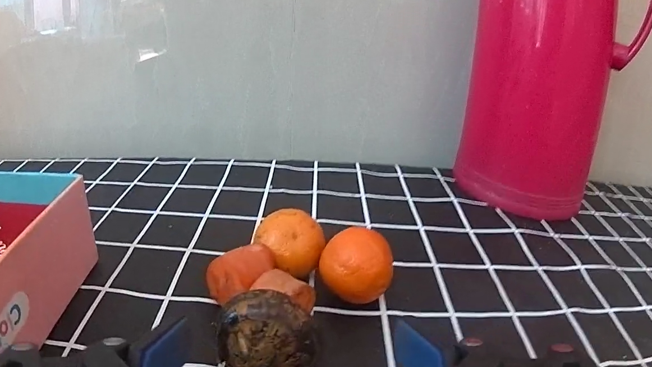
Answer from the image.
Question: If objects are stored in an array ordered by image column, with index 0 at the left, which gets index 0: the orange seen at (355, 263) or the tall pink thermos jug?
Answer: the orange

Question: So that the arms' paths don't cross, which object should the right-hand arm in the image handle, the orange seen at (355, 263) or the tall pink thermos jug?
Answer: the tall pink thermos jug

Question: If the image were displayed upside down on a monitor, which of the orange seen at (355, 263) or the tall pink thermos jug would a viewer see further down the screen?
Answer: the tall pink thermos jug

